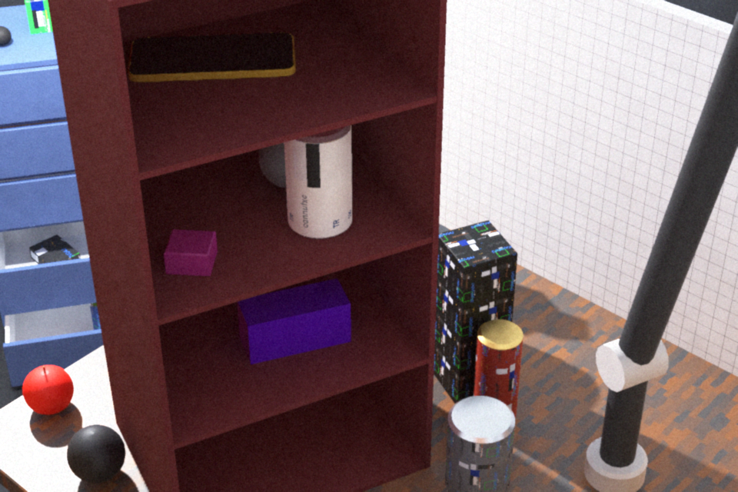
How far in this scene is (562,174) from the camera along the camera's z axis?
1.732 metres

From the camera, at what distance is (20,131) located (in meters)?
2.702

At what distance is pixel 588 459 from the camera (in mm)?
1527

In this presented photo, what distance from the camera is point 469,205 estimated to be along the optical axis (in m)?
1.883

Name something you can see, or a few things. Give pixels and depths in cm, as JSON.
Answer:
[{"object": "phone", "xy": [211, 57], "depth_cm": 130.0}, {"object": "can", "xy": [320, 184], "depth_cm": 130.8}]

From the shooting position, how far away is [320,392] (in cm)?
141.4

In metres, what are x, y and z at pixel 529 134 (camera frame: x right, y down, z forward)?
(0.208, -0.145, 1.739)

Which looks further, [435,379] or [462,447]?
[435,379]

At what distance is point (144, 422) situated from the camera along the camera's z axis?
143.5cm

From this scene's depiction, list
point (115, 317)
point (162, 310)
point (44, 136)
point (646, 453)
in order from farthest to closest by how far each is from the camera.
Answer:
point (44, 136) → point (646, 453) → point (115, 317) → point (162, 310)

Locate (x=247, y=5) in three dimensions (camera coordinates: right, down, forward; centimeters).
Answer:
(-12.6, -24.8, 138.3)

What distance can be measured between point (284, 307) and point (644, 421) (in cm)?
48.4

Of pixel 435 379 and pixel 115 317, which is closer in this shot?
pixel 115 317

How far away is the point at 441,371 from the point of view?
65.33 inches

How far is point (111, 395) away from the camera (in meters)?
1.659

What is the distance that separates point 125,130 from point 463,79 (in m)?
0.742

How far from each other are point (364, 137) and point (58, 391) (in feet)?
1.615

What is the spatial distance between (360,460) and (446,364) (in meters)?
0.168
